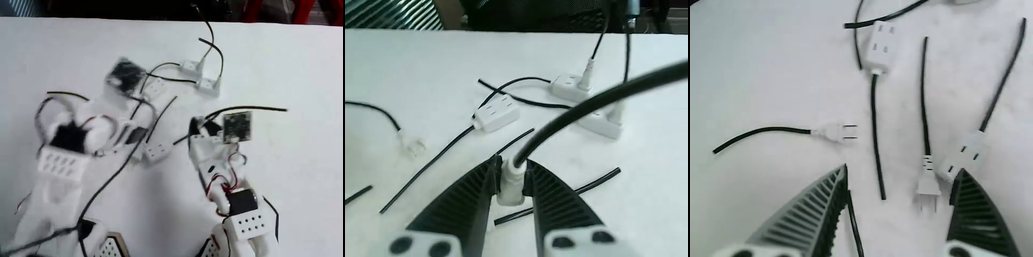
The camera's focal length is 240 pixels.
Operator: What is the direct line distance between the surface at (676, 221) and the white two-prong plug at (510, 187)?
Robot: 165 mm
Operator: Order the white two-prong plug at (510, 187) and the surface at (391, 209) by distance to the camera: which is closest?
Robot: the white two-prong plug at (510, 187)
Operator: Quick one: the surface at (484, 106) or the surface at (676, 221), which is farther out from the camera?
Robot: the surface at (484, 106)
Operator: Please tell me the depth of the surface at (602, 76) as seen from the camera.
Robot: 339 mm
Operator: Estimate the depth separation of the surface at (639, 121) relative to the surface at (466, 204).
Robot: 184 mm
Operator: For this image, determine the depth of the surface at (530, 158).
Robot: 261 mm
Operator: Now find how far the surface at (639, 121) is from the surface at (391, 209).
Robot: 281 mm
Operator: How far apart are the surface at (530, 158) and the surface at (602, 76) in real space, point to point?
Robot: 167 mm
